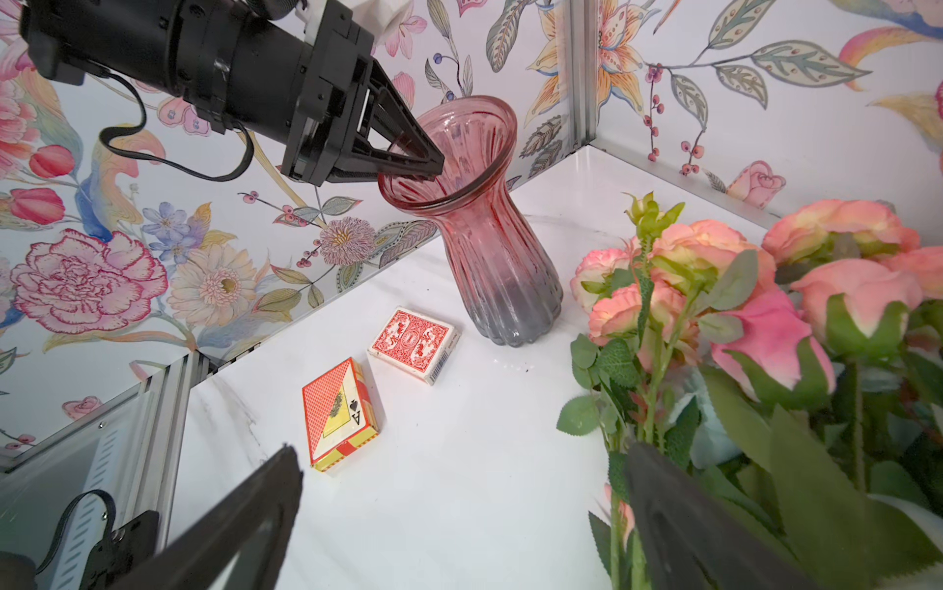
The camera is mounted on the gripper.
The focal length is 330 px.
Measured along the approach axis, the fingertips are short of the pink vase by 18.5 cm.
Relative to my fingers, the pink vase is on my right.
